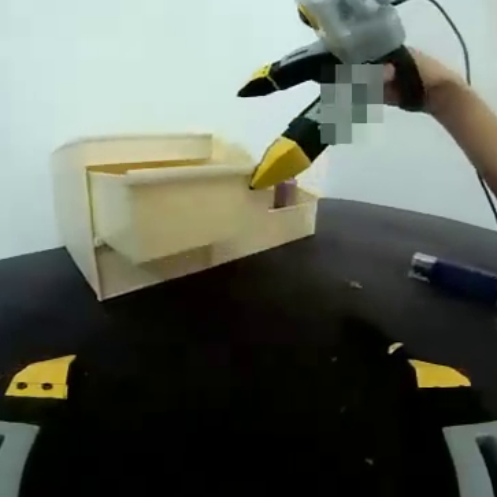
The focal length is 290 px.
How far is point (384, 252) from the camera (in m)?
0.374
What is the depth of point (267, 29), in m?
0.553
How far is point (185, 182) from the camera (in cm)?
19.1
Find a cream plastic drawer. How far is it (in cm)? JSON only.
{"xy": [152, 212], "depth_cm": 18.5}
